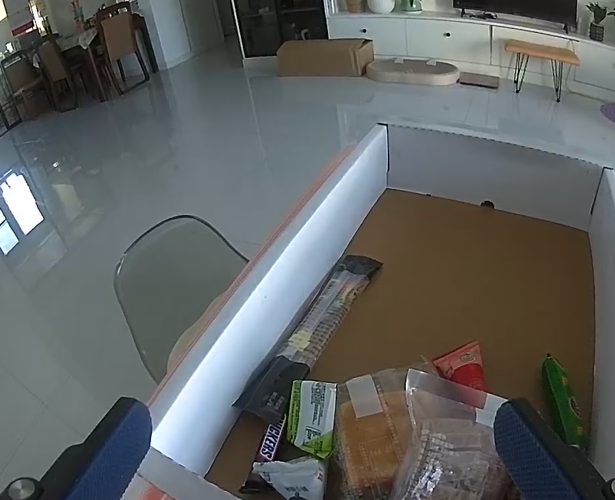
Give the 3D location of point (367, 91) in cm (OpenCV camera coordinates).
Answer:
(36.0, -98.2, 236.0)

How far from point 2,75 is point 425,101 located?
14.367 feet

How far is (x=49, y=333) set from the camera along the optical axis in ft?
3.964

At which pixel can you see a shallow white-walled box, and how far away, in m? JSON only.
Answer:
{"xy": [209, 370], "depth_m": 0.258}

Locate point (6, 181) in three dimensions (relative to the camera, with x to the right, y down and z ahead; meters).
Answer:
(-2.215, -0.549, 2.365)

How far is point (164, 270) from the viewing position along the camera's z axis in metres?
0.694

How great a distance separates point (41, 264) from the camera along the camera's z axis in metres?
1.518

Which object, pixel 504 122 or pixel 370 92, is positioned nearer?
pixel 504 122

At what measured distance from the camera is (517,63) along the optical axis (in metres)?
2.221

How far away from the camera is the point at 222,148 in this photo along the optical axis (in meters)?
2.023

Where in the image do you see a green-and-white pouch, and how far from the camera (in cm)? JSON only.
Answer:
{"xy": [313, 417], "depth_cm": 27.2}

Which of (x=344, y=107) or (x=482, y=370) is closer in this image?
(x=482, y=370)

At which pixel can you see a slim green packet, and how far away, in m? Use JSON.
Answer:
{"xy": [563, 404], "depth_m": 0.269}

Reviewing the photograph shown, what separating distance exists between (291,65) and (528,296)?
8.968 feet

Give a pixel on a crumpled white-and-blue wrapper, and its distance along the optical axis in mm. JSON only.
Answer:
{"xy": [291, 483], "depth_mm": 243}

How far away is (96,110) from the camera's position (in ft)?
10.251

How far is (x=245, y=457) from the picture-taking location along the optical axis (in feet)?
0.939

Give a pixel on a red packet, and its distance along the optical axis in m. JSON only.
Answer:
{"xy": [459, 366], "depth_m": 0.314}

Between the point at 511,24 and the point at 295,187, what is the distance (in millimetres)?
1898

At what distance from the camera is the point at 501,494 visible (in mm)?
194

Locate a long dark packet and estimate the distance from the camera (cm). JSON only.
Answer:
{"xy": [315, 331], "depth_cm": 35.8}

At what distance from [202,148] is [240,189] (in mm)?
548

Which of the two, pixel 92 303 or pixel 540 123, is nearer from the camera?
pixel 92 303
